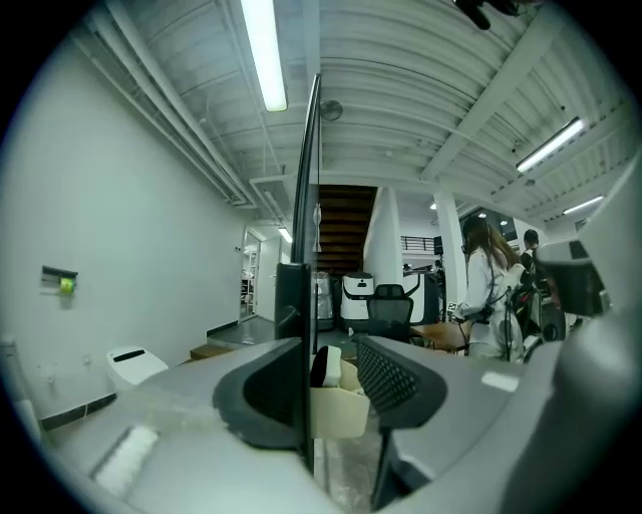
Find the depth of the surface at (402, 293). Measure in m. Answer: 1.50 m.
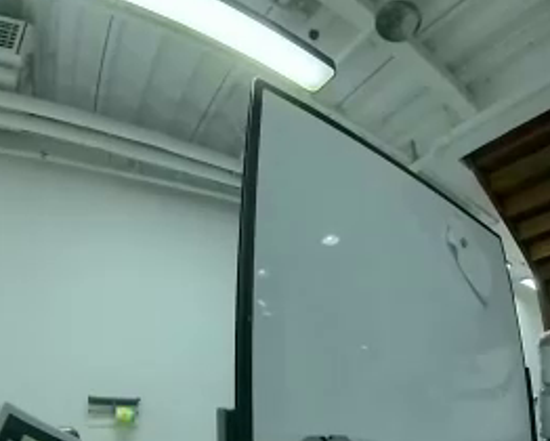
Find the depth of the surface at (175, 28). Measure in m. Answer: 1.36 m.
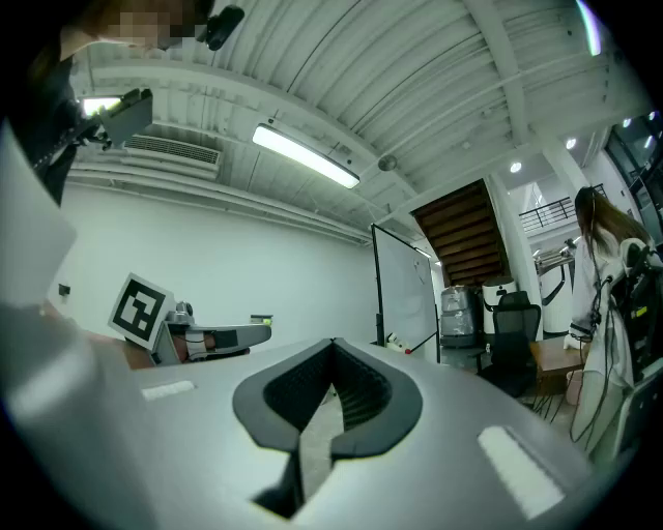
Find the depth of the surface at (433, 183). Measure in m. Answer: 1.85 m.
